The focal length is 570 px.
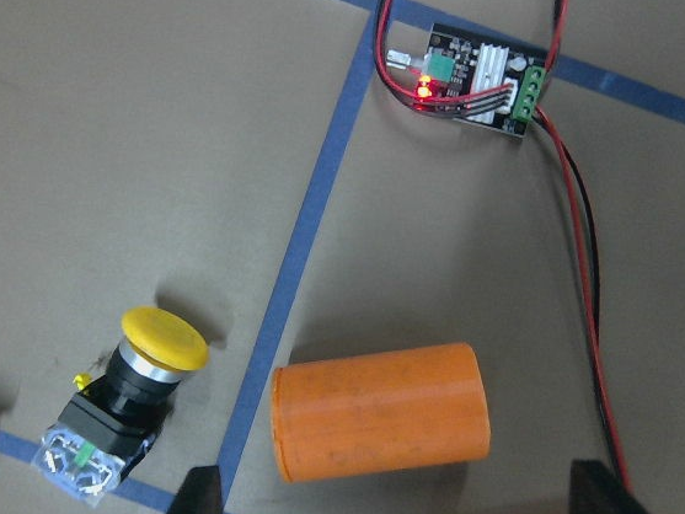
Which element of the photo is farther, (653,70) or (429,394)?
(653,70)

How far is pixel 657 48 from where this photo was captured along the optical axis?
244 mm

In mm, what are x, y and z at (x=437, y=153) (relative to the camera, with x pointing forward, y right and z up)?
(249, 41, 45)

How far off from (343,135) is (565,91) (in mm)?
97

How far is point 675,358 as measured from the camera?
25.0 cm

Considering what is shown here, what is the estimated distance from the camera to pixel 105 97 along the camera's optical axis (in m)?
0.25

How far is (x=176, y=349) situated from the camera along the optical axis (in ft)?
0.74

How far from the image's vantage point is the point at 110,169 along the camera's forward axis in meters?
0.25

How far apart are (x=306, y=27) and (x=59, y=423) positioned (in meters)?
0.19

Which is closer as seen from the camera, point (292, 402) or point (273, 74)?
point (292, 402)

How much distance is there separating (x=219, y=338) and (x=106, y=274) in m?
0.06

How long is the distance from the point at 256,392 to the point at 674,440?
0.620 feet

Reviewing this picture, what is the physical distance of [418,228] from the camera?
0.822 feet

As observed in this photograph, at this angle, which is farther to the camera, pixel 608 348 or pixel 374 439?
pixel 608 348

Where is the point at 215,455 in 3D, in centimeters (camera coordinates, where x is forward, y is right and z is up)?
(25.8, -5.8, -9.0)

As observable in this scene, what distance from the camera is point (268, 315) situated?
254 millimetres

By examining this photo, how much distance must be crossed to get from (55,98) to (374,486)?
0.731 feet

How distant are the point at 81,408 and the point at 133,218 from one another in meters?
0.08

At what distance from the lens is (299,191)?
0.824 feet

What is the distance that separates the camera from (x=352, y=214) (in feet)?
0.82

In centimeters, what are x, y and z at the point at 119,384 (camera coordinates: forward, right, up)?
(22.5, -8.8, -5.0)
